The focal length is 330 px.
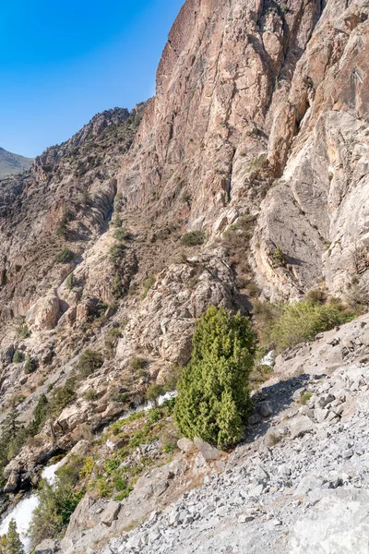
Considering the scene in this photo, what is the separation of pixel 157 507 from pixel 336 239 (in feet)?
65.5

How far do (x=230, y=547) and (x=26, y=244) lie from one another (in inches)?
2518

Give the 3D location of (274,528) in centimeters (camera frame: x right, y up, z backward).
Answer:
(143, -400, -530)

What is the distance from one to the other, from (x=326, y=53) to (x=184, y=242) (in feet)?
78.2

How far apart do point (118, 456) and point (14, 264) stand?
48.6 metres

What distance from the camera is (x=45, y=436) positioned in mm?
22391

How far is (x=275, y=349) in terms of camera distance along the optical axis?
2103 centimetres

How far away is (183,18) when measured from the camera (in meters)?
67.6

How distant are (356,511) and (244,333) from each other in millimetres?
10513

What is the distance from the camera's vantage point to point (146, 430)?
16719 mm

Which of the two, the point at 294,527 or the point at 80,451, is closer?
the point at 294,527

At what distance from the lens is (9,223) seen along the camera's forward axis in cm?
7088

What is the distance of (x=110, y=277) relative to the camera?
41.8 metres

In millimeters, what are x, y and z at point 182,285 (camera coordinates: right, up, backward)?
(-195, -742, -28219)

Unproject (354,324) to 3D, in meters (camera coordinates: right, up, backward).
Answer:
(8.20, -2.29, -16.05)

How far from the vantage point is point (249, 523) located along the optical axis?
19.9ft

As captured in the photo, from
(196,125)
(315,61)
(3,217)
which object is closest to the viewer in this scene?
(315,61)

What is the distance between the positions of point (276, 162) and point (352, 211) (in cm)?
1423

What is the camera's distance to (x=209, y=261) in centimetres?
3044

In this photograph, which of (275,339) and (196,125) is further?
(196,125)

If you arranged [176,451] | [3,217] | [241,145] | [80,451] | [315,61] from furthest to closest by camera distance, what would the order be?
[3,217]
[241,145]
[315,61]
[80,451]
[176,451]

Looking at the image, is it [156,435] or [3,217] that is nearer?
[156,435]

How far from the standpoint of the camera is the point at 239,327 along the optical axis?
1439cm
